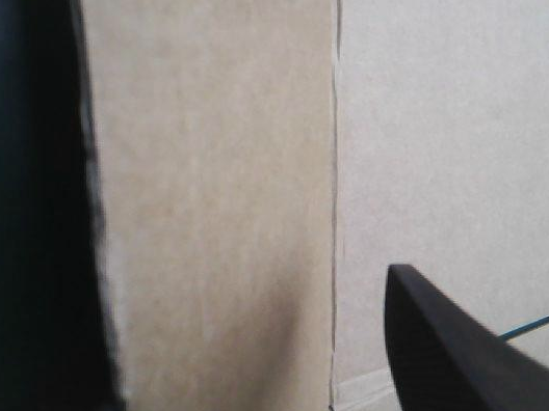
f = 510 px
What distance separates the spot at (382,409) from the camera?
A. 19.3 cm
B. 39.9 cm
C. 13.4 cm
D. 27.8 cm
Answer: A
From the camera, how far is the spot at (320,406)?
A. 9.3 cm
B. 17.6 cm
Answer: B
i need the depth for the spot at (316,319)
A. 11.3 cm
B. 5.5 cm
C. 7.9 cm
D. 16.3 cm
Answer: D
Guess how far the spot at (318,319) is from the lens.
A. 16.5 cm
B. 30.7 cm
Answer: A
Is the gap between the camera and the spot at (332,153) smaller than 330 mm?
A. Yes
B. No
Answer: A
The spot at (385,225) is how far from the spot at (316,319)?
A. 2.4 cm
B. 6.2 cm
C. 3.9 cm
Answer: C
